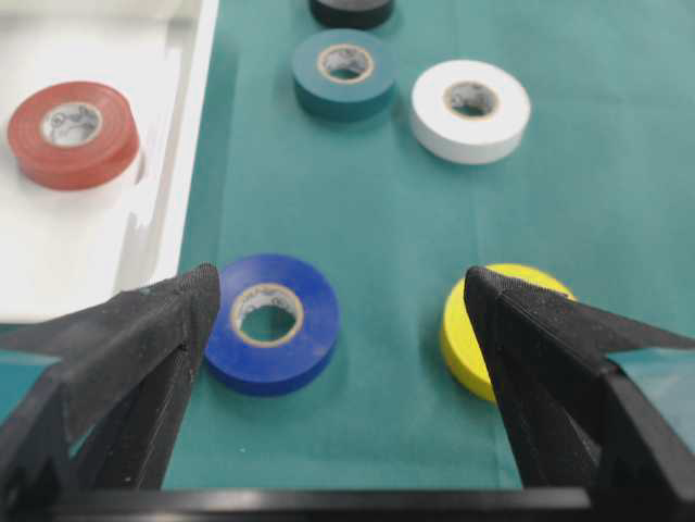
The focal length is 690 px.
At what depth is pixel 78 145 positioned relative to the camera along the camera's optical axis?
0.409 metres

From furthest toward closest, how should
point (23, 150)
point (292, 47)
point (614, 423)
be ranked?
point (292, 47), point (23, 150), point (614, 423)

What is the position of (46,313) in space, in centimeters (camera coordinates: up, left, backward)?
(-2.8, 14.1, -33.5)

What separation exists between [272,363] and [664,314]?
0.732 feet

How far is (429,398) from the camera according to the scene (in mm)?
357

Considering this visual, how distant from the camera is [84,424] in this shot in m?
0.094

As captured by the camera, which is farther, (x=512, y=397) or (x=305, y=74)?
(x=305, y=74)

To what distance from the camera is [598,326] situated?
4.53 inches

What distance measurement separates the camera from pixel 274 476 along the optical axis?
0.332 metres

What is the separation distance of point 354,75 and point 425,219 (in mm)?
129

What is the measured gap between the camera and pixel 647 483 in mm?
88

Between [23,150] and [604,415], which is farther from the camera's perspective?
[23,150]

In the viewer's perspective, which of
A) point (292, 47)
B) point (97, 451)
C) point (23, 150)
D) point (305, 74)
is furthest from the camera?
point (292, 47)

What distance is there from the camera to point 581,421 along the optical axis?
10.6 cm

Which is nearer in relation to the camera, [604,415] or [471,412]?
[604,415]

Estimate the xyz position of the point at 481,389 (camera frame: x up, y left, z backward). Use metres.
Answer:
(-0.068, -0.073, -0.351)

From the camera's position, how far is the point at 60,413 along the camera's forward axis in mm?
89

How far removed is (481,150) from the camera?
0.435 m

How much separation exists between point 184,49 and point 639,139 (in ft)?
1.050

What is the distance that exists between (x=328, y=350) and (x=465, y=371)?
7.0 cm

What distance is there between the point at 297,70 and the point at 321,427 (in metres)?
0.240

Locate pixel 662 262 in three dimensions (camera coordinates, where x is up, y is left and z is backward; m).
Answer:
(-0.004, -0.194, -0.409)

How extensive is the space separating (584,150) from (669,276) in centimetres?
10.2
